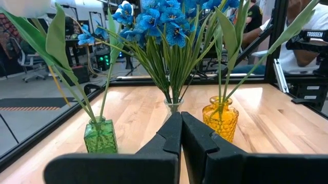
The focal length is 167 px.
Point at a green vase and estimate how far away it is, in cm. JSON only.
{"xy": [101, 135], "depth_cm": 29.9}
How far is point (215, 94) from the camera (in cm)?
63.4
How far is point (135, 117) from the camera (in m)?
0.493
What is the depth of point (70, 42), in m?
3.905
